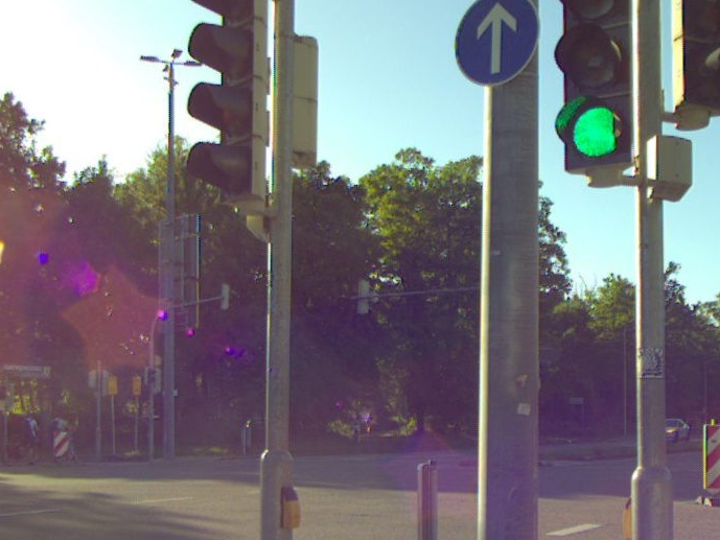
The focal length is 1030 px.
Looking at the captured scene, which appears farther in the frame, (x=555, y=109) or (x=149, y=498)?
(x=149, y=498)

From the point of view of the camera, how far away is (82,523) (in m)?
11.7

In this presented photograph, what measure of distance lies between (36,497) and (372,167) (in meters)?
61.1

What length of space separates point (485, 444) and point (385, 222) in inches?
2422

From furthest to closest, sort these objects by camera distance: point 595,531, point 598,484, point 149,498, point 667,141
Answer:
point 598,484
point 149,498
point 595,531
point 667,141

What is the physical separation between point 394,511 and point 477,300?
773 cm

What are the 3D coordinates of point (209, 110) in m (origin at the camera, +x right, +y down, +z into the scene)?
(-0.72, -0.72, 4.90)

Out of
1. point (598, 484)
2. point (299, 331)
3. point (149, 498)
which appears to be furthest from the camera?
point (299, 331)

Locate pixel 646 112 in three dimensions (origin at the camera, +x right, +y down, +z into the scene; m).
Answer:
(1.15, -0.60, 4.31)

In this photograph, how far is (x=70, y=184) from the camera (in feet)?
170

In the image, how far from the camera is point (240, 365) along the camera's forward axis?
2155 inches

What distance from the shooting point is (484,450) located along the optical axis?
6464mm

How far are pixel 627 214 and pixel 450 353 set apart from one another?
217 ft

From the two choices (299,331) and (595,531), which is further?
(299,331)

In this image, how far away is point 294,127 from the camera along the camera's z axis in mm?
5226

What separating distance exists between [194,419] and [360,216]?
2596 centimetres

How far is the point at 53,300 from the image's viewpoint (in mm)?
49694

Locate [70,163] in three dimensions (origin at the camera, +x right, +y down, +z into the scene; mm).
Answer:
(-14675, -5134, 52007)

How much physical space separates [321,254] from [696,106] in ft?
203

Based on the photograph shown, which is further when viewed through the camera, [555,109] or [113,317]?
[113,317]

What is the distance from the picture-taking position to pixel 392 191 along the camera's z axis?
7142cm

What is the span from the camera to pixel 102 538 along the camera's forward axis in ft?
33.9

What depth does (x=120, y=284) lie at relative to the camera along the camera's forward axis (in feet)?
166
